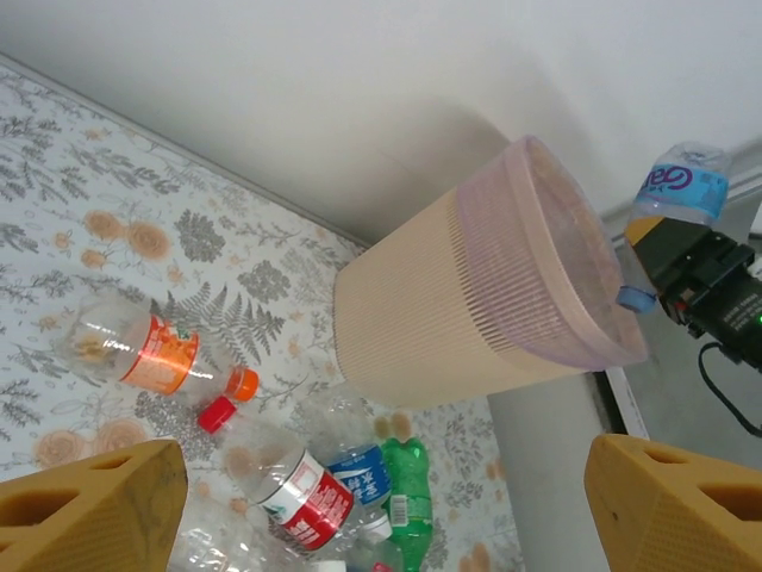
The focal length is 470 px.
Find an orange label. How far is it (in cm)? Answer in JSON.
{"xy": [160, 370], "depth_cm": 36.1}
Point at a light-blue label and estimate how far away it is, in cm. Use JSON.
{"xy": [699, 190], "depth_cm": 41.3}
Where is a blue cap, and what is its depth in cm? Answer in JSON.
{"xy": [631, 298], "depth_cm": 48.4}
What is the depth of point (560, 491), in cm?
84.1
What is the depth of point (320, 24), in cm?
46.8
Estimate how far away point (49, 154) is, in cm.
41.7
